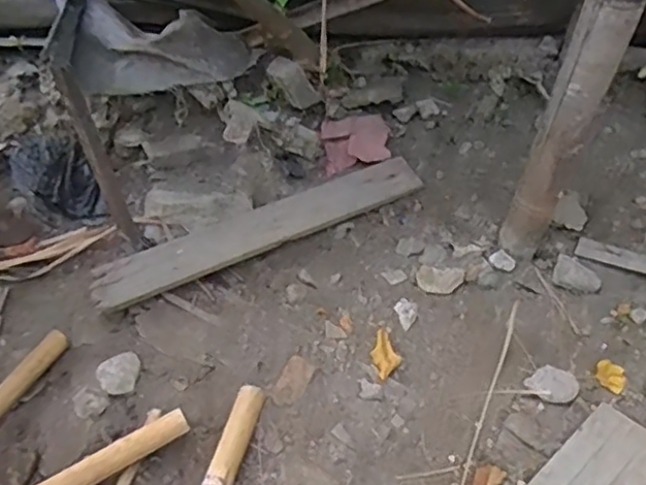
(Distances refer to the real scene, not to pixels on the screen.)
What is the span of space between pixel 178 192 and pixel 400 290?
0.442 m

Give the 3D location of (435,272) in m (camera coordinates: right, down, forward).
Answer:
(0.186, 0.050, 1.069)

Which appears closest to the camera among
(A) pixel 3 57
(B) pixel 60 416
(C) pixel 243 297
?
(B) pixel 60 416

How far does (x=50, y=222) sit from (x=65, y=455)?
46.9 cm

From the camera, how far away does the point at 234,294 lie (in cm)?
107.8

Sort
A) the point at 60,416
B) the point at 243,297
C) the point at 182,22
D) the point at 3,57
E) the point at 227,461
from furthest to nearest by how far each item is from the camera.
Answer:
1. the point at 3,57
2. the point at 182,22
3. the point at 243,297
4. the point at 60,416
5. the point at 227,461

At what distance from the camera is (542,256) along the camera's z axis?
1.068 metres

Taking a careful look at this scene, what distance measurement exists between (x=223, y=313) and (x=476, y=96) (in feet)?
2.167

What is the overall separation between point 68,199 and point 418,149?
66.8cm

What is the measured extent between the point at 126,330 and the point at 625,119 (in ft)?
3.234

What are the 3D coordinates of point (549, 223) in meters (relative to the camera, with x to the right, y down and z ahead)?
(0.370, -0.031, 1.063)

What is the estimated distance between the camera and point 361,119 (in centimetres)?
127.3

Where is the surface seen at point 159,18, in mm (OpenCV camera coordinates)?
(-345, -474, 1372)

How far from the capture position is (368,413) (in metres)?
0.927

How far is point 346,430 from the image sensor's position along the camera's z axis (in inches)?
36.05

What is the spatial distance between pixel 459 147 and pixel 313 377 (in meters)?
0.550

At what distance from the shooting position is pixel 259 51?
1322 millimetres

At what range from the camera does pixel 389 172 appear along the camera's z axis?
119.8 cm

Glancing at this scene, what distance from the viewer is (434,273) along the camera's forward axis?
1067mm

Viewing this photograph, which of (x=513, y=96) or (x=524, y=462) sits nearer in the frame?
(x=524, y=462)

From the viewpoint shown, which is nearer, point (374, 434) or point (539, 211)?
point (374, 434)

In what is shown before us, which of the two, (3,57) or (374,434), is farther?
(3,57)

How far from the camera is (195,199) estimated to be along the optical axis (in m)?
1.166
